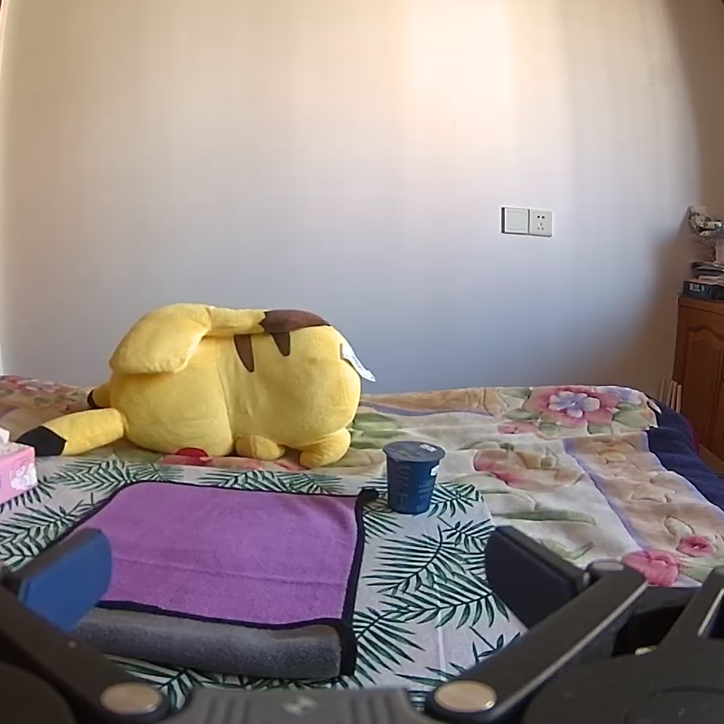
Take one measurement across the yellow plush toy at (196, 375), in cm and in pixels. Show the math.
Actual span ≈ 21.3 cm
Endpoints: (193, 447), (200, 304)
Span in the image = √((200 - 193)² + (447 - 304)²) = 143 px
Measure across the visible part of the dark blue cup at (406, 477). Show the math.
Actual span ≈ 5.2 cm
Endpoints: (386, 477), (435, 477)
Span in the image = 435 - 386 = 49 px
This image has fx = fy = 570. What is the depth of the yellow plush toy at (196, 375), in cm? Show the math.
Depth = focal length · actual span / span in the image = 570 · 21.3 / 143 = 84.9 cm
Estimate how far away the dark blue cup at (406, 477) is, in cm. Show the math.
Depth = focal length · actual span / span in the image = 570 · 5.2 / 49 = 60.5 cm
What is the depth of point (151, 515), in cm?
57.9
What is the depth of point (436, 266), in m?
1.720
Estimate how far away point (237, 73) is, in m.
1.643
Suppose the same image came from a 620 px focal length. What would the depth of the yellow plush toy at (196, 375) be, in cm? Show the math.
Depth = focal length · actual span / span in the image = 620 · 21.3 / 143 = 92.3 cm
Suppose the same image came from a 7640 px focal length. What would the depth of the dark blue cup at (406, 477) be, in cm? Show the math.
Depth = focal length · actual span / span in the image = 7640 · 5.2 / 49 = 810.8 cm
